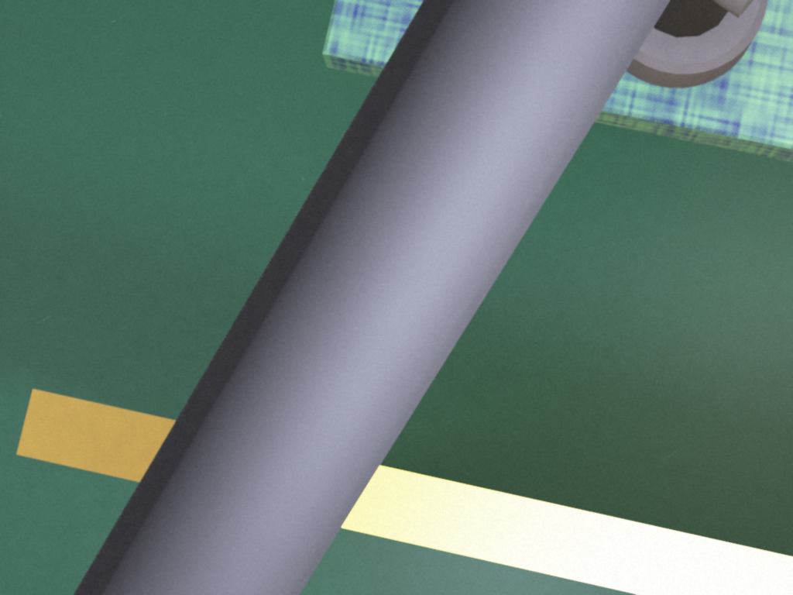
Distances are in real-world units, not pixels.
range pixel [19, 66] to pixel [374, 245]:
1.28 meters.
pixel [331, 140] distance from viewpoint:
1.56 meters.
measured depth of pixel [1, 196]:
1.57 meters.
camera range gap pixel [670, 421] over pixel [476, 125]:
1.15 meters.
